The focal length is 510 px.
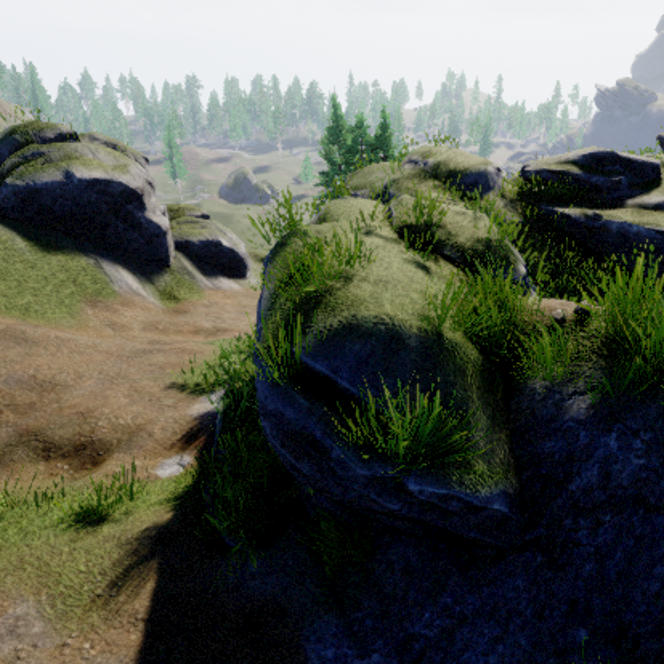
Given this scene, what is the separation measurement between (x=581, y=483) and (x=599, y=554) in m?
0.61

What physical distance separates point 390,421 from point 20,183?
17307 millimetres

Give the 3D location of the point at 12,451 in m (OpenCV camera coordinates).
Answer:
(-5.74, 2.12, 10.06)

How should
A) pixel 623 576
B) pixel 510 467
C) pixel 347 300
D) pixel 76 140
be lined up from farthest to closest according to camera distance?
pixel 76 140, pixel 347 300, pixel 510 467, pixel 623 576

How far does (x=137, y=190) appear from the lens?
67.2 ft

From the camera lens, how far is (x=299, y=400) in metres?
5.35

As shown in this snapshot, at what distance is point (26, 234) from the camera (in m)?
17.5

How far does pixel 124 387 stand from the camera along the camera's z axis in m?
12.2

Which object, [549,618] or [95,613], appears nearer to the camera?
[549,618]

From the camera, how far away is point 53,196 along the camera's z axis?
1812 centimetres

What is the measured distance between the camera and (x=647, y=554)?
4.29 metres

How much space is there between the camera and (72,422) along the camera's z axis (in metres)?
10.6

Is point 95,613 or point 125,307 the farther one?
point 125,307

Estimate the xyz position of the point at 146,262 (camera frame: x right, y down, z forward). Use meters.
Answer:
(-7.40, -2.90, 21.49)

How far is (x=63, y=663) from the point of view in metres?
5.56

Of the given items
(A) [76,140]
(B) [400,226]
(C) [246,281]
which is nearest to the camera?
(B) [400,226]

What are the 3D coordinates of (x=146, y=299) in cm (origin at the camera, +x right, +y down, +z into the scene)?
(-700, -133, 2041)

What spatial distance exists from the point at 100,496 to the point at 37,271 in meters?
11.7

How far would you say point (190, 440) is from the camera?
388 inches

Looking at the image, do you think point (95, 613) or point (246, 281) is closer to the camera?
point (95, 613)

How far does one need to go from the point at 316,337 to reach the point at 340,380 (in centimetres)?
55

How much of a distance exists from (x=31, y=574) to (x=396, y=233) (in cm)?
725

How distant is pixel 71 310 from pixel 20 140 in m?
7.22
